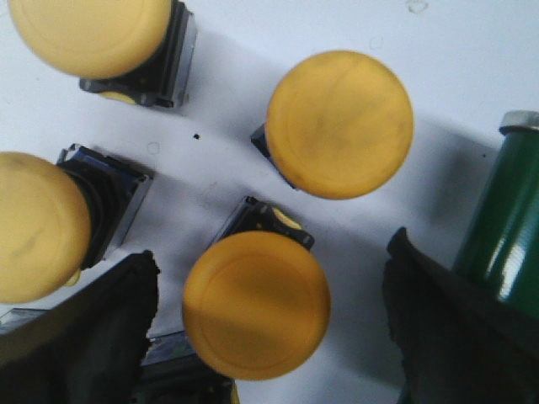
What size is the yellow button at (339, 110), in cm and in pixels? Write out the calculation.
Actual size ≈ 3.7 cm
Endpoints: (339, 51), (339, 198)
Size in the image = 198 − 51 = 147 px
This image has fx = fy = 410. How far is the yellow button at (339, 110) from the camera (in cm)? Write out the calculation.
Depth = focal length × actual size / size in the image = 410 × 3.7 / 147 = 10.3 cm
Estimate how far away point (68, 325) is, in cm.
7.9
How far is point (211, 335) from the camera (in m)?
0.105
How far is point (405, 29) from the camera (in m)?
0.179
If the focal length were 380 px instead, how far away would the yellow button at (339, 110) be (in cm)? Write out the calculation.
Depth = focal length × actual size / size in the image = 380 × 3.7 / 147 = 9.6 cm
